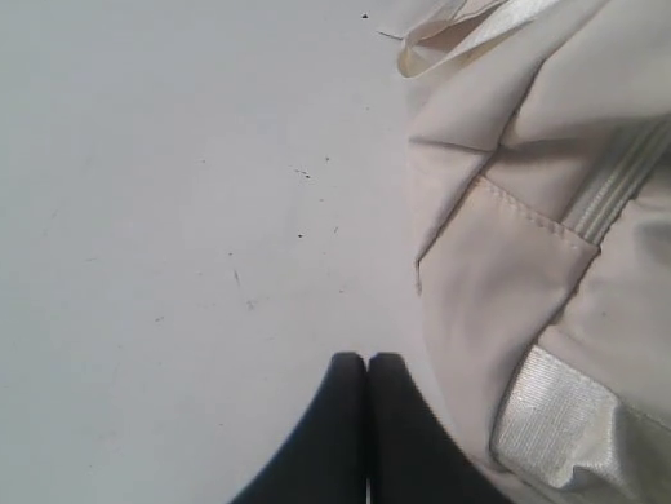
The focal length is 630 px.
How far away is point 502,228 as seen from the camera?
226 millimetres

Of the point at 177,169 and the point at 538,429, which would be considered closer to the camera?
the point at 538,429

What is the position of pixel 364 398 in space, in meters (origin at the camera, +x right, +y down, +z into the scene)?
(0.004, 0.022, 0.097)

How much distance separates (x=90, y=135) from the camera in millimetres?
335

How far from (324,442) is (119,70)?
337 millimetres

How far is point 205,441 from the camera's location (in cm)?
23.0

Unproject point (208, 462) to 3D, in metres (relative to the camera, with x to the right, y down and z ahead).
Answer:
(-0.044, 0.072, 0.226)

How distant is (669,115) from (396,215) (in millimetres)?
162

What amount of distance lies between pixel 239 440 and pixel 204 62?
236 millimetres

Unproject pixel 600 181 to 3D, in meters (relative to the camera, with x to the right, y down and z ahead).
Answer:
(0.087, -0.023, 0.206)

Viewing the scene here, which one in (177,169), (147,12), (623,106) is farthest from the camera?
(147,12)

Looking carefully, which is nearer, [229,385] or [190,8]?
[229,385]

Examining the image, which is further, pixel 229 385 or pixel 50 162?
pixel 50 162

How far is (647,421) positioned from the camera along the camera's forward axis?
0.195 metres

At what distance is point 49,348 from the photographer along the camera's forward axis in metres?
0.254

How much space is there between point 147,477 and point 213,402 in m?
0.033

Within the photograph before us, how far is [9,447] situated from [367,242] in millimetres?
158

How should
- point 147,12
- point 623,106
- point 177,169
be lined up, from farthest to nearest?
point 147,12 → point 177,169 → point 623,106

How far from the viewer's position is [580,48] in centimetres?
15.9

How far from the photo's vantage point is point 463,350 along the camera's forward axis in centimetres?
22.9

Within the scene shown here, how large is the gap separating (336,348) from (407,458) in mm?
173

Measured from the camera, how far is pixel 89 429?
0.234 m

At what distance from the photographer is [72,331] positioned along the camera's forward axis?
0.259 m
